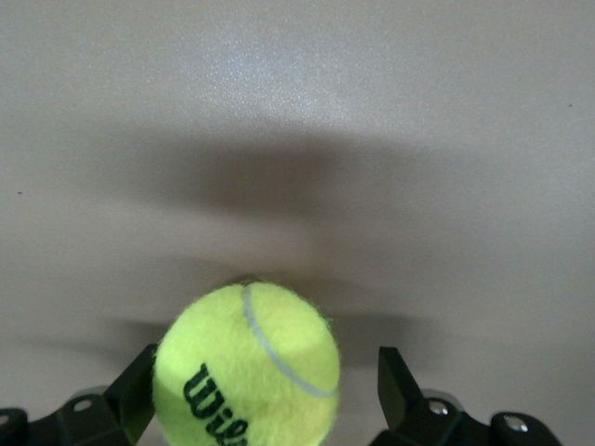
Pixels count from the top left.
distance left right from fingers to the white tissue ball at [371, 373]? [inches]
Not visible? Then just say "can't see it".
can't see it
